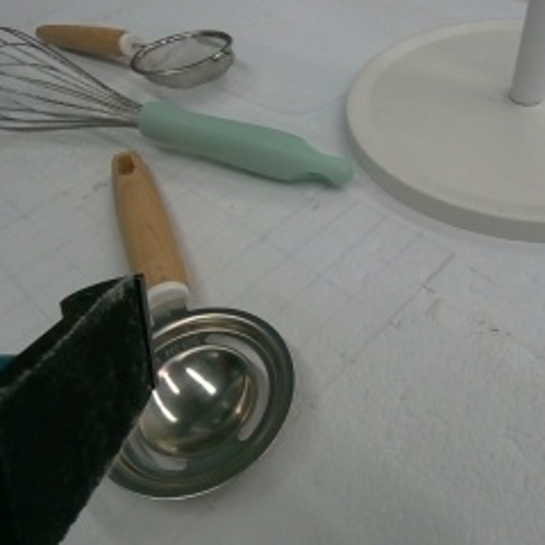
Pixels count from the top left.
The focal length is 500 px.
Turn this photo 90° to the right: does the pale green handle @ (255, 148) end up above or below the whisk?
Below.
Sweeping a sheet leftward across the whole view, which ends up covered first: the wooden handle @ (155, 257) or the pale green handle @ (255, 148)?
The pale green handle.
If the image's left-right axis were kept as is, which side of the whisk would the wooden handle @ (155, 257) be on: left or right?
Right.
If the camera's view of one object were obstructed by the other after lining them up, which would be getting obstructed, the wooden handle @ (155, 257) or the whisk?
The whisk.
